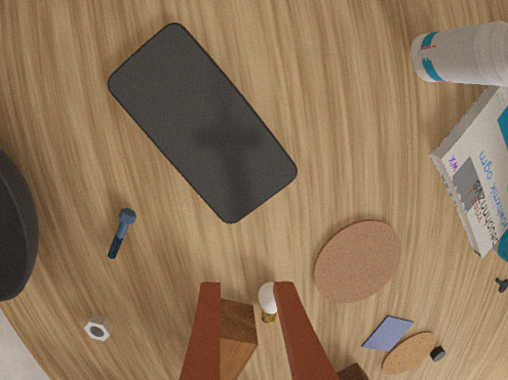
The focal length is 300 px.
Query: how do i move the hand so it points straight at the nut, left/right and up/down
Result: 131mm left, 149mm down
Query: Ignoring left-right and up-down, how far ahead of the fingers along the gripper's pointing direction is the bulb?
Result: 108mm
Query: does the gripper's pointing line pass within 50mm of the bulb
Answer yes or no.
Result: no
